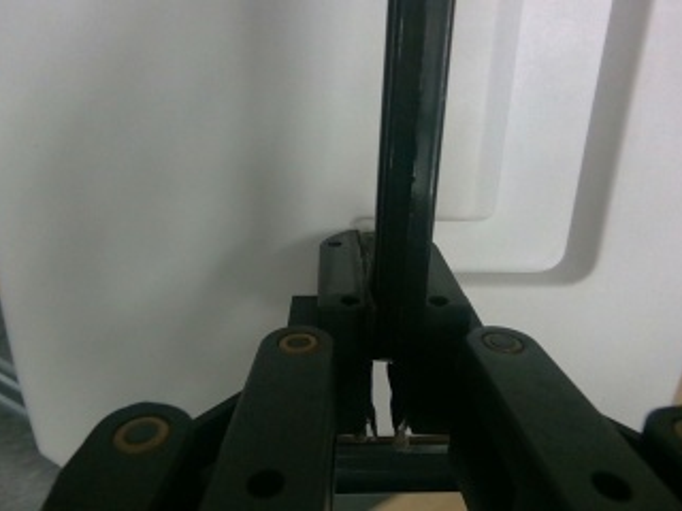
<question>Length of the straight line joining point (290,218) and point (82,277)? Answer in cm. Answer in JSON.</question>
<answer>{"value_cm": 7.6}</answer>
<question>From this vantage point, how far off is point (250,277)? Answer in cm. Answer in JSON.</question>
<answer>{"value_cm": 16.2}</answer>
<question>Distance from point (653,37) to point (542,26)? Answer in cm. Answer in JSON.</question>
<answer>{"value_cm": 3.4}</answer>
